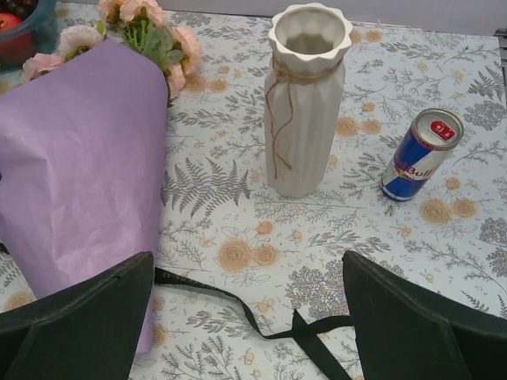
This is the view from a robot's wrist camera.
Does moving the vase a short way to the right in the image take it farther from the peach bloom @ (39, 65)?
Yes.
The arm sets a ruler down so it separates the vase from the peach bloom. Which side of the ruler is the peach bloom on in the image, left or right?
Left.
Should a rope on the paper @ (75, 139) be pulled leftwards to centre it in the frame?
No.
